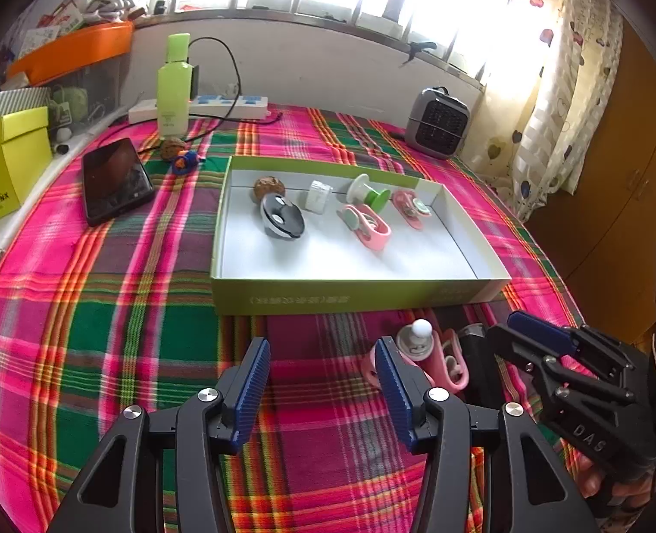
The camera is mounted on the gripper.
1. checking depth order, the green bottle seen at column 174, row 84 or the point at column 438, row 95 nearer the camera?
the green bottle seen at column 174, row 84
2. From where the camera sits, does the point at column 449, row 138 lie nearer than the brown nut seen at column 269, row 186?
nope
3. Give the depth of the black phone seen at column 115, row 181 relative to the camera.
197 millimeters
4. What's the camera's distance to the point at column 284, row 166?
238 millimeters
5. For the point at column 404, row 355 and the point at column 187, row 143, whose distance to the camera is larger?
the point at column 187, row 143
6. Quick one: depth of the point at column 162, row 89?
235 millimeters
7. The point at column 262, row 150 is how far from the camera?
309 millimeters
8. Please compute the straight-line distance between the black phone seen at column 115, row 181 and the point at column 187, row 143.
127 millimeters
